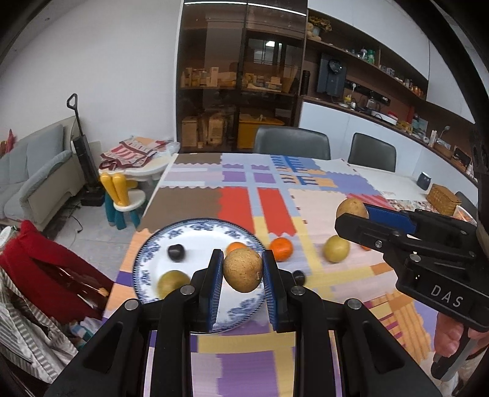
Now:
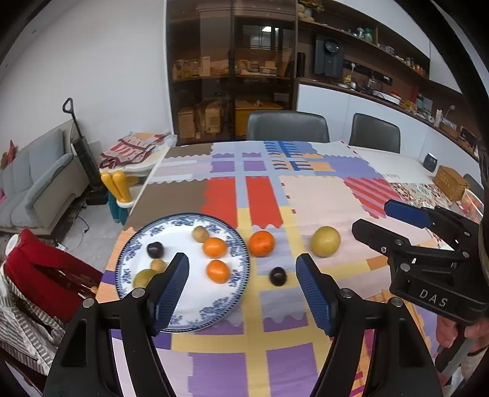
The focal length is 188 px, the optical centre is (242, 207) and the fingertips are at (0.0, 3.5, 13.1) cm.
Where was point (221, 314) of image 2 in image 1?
[250, 314]
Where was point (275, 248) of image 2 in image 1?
[292, 253]
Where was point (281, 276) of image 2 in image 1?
[302, 278]
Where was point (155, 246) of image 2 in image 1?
[176, 248]
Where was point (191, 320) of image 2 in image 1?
[220, 321]
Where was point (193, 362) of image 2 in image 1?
[222, 363]
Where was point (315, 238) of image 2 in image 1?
[327, 246]
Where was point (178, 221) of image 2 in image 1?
[196, 225]
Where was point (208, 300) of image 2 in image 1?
[235, 301]
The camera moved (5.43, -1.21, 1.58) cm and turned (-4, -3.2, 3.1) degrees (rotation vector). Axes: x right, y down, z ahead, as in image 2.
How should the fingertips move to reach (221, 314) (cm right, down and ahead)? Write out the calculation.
In image 1: (250, 314)
Lens distortion: too large to triangulate
Depth: about 20.5 cm
Right of the camera: about -2.6 cm
Down from the camera: about 13.2 cm
Offset = (right, down, depth) - fingertips = (-2.6, 13.2, 20.5) - (0.0, 3.5, 13.1) = (-2.6, 9.7, 7.4) cm
Between the fingers? no
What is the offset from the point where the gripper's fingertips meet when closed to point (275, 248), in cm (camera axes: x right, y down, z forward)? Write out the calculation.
In image 1: (292, 253)
Lens distortion: small
With the camera's turn undone = (292, 253) rotated by (4, 3.2, -3.1) degrees = (305, 237)
Shift in x = 305 - 275 = 30 px
Pixels from centre = 305 - 242 = 63 px
Depth = (focal length * move right - pixels from centre * move ahead) / shift = (188 * 5.43 - 63 * 1.58) / 30 = (1020.84 - 99.54) / 30 = 921.3 / 30 = 30.7 cm
Right of the camera = (x - centre x) * depth / focal length = (275 - 242) * 30.7 / 188 = 5.4 cm
Down from the camera = (y - centre y) * depth / focal length = (248 - 207) * 30.7 / 188 = 6.7 cm
Offset = (right, down, depth) - fingertips = (5.4, 6.7, 30.7) - (0.0, 3.5, 13.1) = (5.4, 3.2, 17.6) cm
Between the fingers? no
